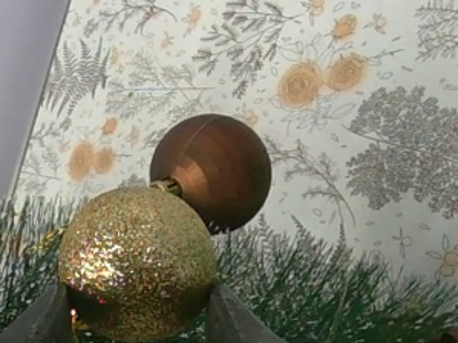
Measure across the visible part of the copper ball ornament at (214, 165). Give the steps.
Physical size ≈ 4.5 cm
Opposite edges: (172, 129), (261, 206)
Size in the image = sqrt((261 - 172)^2 + (206 - 129)^2) = 118 px
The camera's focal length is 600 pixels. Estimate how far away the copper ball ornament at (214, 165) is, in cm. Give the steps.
Depth = focal length * physical size / size in the image = 600 * 4.5 / 118 = 22.9 cm
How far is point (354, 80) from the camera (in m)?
0.46
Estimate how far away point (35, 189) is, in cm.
74.2
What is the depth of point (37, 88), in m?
0.85
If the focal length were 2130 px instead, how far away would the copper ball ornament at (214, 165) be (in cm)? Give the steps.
Depth = focal length * physical size / size in the image = 2130 * 4.5 / 118 = 81.2 cm
